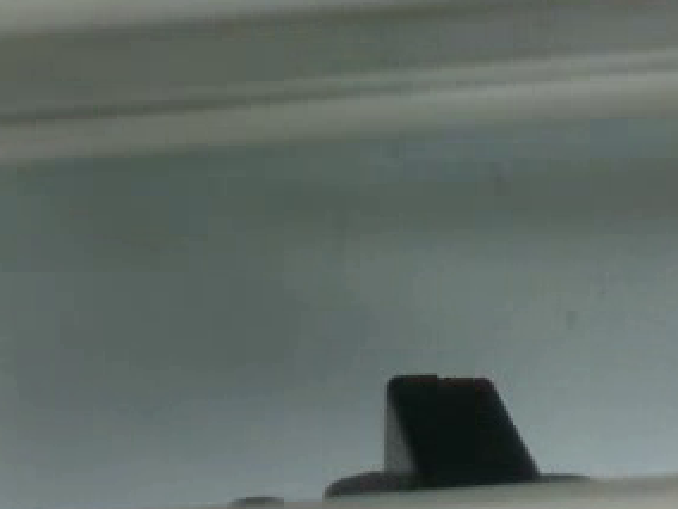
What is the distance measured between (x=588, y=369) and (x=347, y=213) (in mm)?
74

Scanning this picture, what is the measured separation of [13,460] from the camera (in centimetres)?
34.3

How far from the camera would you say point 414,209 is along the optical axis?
1.281 feet

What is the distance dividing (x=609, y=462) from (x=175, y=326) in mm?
111

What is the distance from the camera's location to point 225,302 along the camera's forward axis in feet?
1.225

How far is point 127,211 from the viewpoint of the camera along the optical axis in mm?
383

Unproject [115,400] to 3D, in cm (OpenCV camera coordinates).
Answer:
(-5.6, 3.7, 35.9)

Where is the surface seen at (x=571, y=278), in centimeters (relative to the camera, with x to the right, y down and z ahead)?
(6.0, 0.6, 38.3)

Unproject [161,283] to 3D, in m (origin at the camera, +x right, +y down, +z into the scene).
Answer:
(-0.046, 0.008, 0.374)

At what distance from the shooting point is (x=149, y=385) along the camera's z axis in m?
0.362

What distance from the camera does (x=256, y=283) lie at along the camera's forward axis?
0.376 m

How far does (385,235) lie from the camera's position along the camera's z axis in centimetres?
38.6

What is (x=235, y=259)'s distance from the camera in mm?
379

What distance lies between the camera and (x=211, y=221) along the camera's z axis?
0.384 meters

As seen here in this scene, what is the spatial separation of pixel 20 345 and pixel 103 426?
0.100 ft
